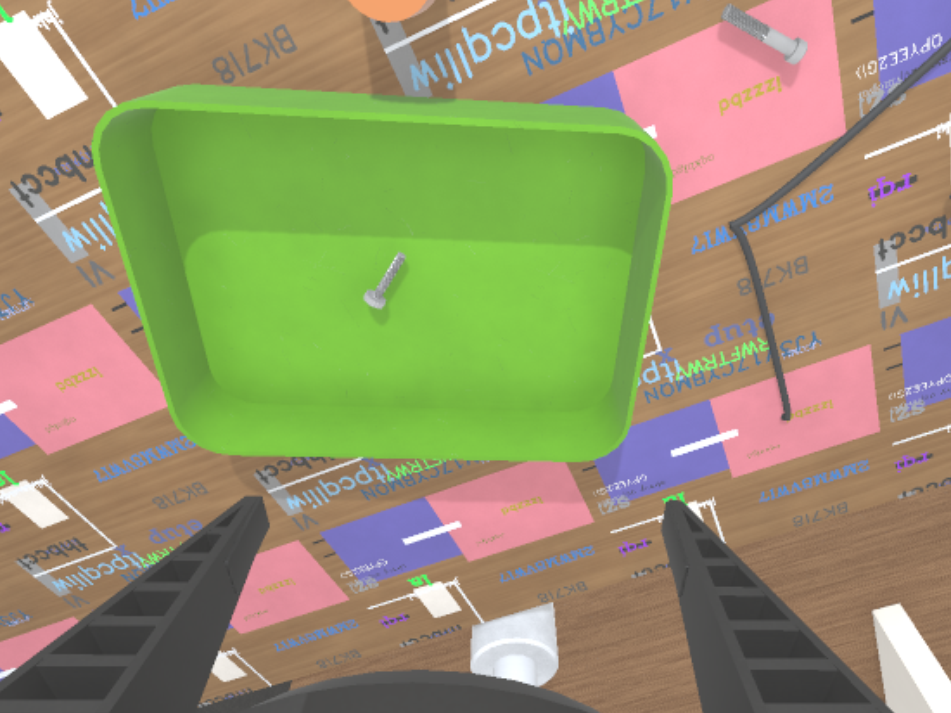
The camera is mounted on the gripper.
<question>Which way to the bolt located at 376,295 from the tool tip, left or right?</question>
<answer>Left.</answer>
<question>from the fingertips, is the bin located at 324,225 under 200 millimeters away
Write 1 for yes and 0 for no.</question>
<answer>0</answer>
<question>How far off is the bolt located at 766,33 from the hand's fingertips?</question>
<answer>338 millimeters.</answer>
